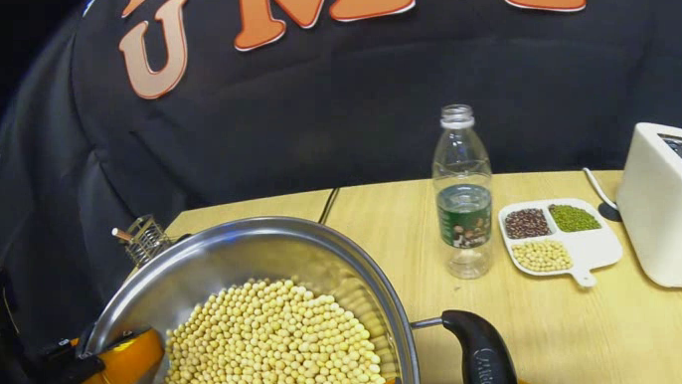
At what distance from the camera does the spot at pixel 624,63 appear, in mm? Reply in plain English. 398 mm, roughly.
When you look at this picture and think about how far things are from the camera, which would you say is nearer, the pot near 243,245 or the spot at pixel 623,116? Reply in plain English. The pot near 243,245 is closer to the camera.
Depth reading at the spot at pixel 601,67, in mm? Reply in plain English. The spot at pixel 601,67 sits about 424 mm away.
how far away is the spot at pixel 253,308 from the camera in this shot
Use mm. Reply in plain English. I'd estimate 229 mm.
